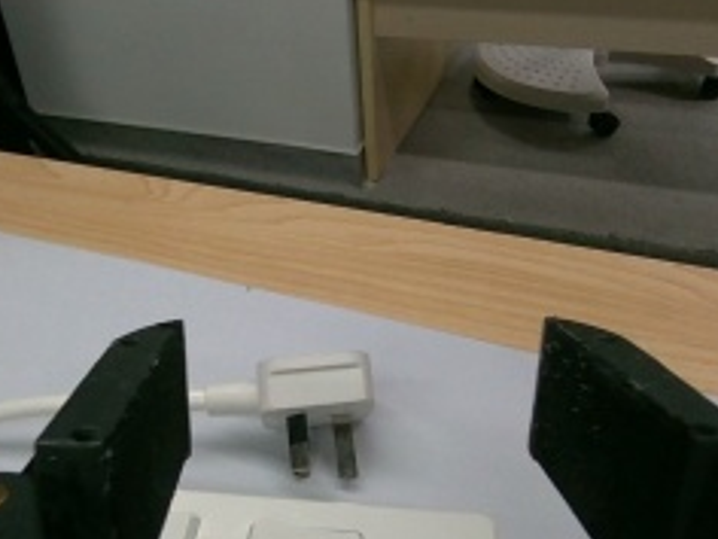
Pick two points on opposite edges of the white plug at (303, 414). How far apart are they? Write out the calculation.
Actual size: about 5.1 cm
Edges: (208, 414), (369, 414)
Size in the image = 369 - 208 = 161 px
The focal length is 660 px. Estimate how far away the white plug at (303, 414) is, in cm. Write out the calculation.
Depth = focal length * actual size / size in the image = 660 * 5.1 / 161 = 20.9 cm
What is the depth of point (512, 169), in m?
1.478
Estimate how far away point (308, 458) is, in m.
0.200
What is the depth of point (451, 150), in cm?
156.2
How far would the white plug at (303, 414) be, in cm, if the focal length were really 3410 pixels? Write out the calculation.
Depth = focal length * actual size / size in the image = 3410 * 5.1 / 161 = 108.0 cm
